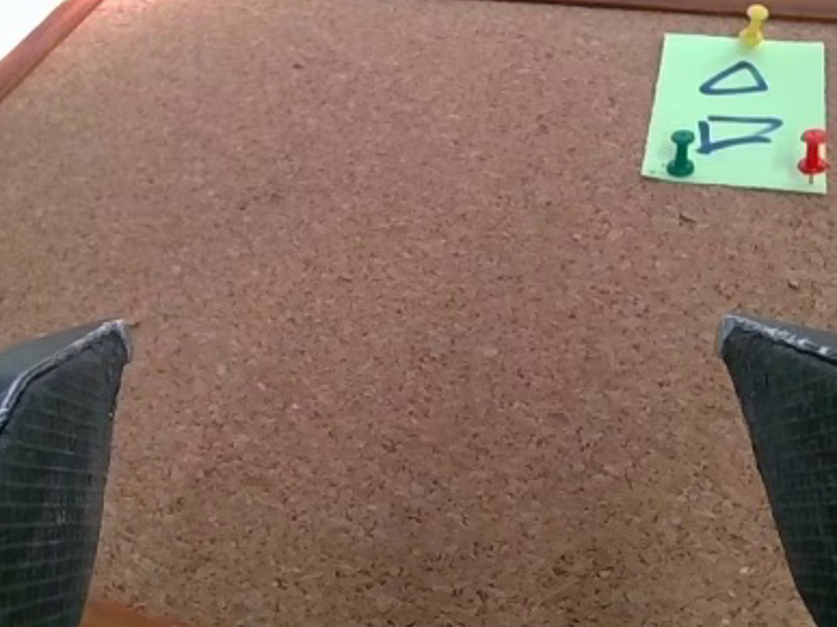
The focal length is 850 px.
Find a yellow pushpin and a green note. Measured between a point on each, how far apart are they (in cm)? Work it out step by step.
Yellow pushpin: at (755, 20), depth: about 28.7 cm
Green note: at (738, 113), depth: about 26.7 cm
Offset in the image plane: about 3.9 cm
Depth offset = 28.7 - 26.7 = 2.0 cm
Distance = sqrt(offset in the image plane^2 + depth offset^2) = sqrt(3.9^2 + 2.0^2) = 4.4 cm
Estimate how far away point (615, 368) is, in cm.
20.9
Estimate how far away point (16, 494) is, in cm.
6.9
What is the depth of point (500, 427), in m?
0.20
